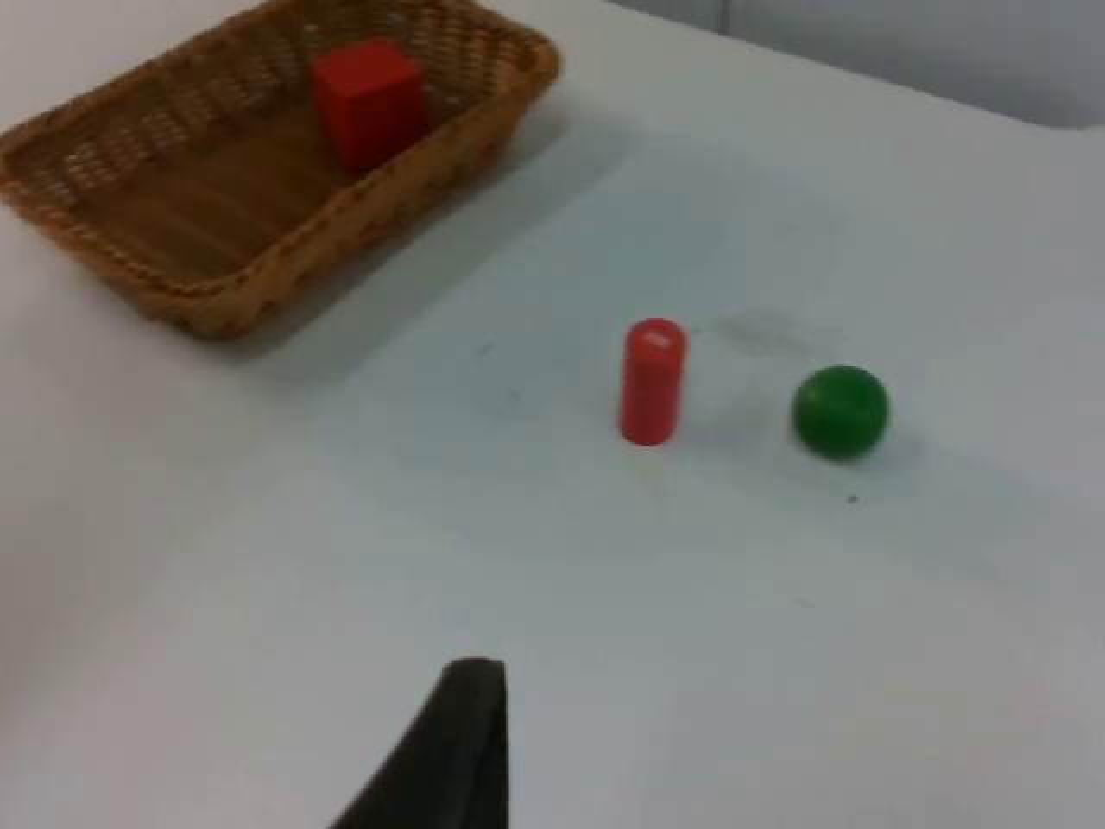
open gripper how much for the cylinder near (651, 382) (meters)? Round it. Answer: about 0.03 m
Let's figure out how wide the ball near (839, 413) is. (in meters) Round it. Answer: about 0.04 m
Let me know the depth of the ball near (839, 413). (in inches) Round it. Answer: about 19 in
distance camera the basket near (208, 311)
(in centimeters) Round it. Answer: about 50 cm
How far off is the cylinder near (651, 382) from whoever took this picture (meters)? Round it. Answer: about 0.47 m
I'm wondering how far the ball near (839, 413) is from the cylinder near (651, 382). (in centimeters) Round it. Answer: about 9 cm
